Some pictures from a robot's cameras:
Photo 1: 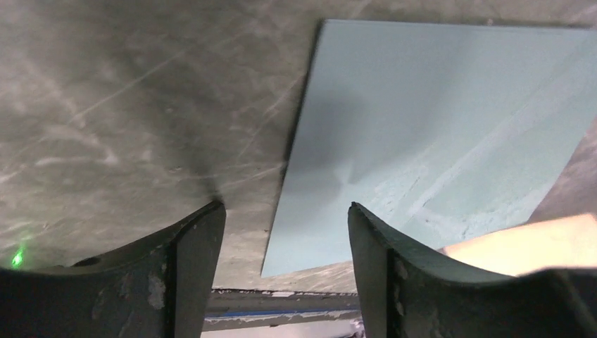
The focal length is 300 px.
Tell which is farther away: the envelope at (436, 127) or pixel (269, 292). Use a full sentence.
Depth comparison of the envelope at (436, 127) and pixel (269, 292): the farther is pixel (269, 292).
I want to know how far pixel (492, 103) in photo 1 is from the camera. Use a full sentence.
The image puts pixel (492, 103) in photo 1 at a depth of 5.4 in.
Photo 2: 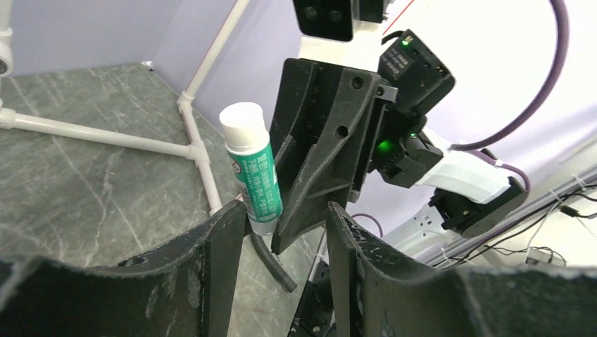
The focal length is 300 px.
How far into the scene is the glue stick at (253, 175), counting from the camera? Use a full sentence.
The camera depth at the glue stick at (253, 175) is 5.3 in.
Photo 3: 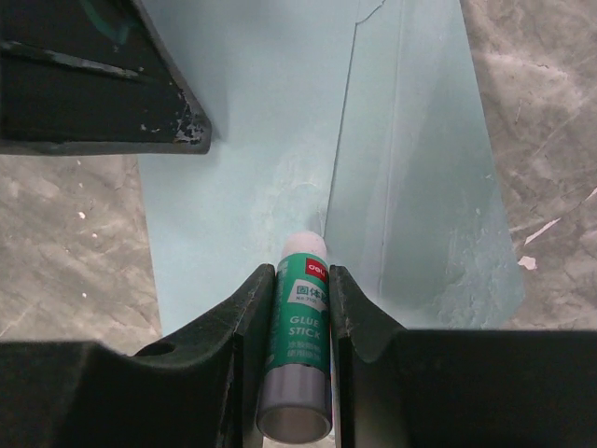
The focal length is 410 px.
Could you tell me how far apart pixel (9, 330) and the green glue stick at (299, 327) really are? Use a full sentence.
The green glue stick at (299, 327) lies at a distance from pixel (9, 330) of about 7.7 in.
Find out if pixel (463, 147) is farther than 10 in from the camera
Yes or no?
no
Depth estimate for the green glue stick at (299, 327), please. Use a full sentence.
The green glue stick at (299, 327) has a depth from the camera of 4.6 in.
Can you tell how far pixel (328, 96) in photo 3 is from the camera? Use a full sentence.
The estimated depth of pixel (328, 96) in photo 3 from the camera is 6.4 in.
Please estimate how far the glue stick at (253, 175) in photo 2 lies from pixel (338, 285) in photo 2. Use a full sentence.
The segment joining the glue stick at (253, 175) in photo 2 and pixel (338, 285) in photo 2 has a length of 2.3 in.
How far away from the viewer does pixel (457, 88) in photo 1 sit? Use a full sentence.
Pixel (457, 88) in photo 1 appears at a camera distance of 4.8 in.
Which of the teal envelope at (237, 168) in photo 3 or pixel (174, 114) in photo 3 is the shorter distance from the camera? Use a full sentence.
The nearer to the camera, of the teal envelope at (237, 168) in photo 3 and pixel (174, 114) in photo 3, is pixel (174, 114) in photo 3.
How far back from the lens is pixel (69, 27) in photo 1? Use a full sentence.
Looking through the camera, pixel (69, 27) in photo 1 is about 2.8 in away.
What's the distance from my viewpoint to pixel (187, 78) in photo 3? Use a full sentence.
The distance from the camera to pixel (187, 78) in photo 3 is 6.6 in.
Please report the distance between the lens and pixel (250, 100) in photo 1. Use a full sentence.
Looking through the camera, pixel (250, 100) in photo 1 is about 4.1 in away.
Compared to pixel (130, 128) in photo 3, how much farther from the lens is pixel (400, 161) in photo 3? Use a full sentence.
Along the optical axis, pixel (400, 161) in photo 3 is offset behind pixel (130, 128) in photo 3 by 1.4 in.
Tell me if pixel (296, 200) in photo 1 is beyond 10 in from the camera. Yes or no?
no
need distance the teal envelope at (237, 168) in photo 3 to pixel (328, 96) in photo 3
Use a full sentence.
Pixel (328, 96) in photo 3 lies at a distance from the teal envelope at (237, 168) in photo 3 of about 1.9 in.
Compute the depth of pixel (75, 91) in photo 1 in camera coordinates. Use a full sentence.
The distance between the lens and pixel (75, 91) in photo 1 is 3.3 in.
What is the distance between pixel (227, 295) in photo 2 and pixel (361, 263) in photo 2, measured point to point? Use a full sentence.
A string stretched from pixel (227, 295) in photo 2 to pixel (361, 263) in photo 2 would measure 2.4 in.
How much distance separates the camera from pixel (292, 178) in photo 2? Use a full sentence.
The range from the camera to pixel (292, 178) in photo 2 is 8.1 in.
